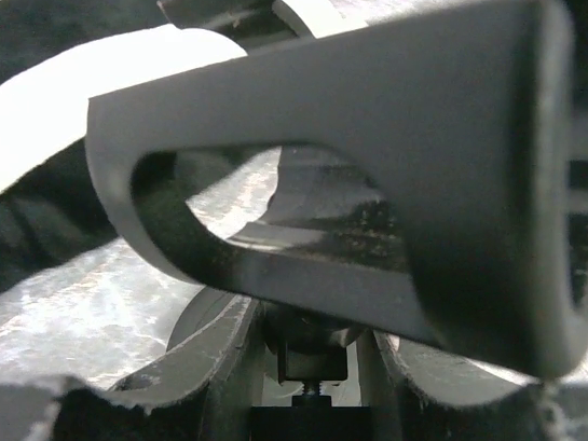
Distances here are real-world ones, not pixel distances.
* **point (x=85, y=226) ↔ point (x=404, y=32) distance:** 23.3 centimetres.
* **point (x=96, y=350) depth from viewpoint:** 24.0 centimetres.
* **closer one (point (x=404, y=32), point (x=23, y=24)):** Point (x=404, y=32).
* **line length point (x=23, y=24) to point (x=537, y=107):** 29.8 centimetres.
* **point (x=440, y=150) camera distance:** 4.4 centimetres.
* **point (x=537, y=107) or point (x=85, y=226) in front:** Point (x=537, y=107).
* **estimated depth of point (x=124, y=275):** 25.6 centimetres.
